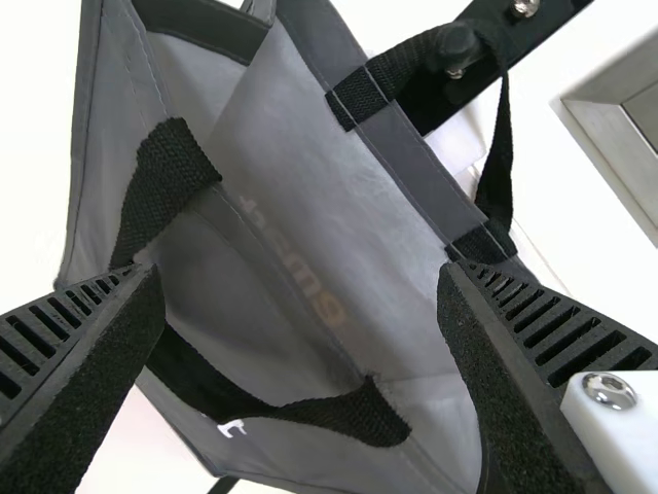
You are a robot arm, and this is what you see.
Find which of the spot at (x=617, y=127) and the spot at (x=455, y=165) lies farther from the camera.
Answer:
The spot at (x=617, y=127).
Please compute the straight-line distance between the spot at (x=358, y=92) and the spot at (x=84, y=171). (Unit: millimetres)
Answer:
178 millimeters.
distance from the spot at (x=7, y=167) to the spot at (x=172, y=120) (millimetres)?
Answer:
463 millimeters.
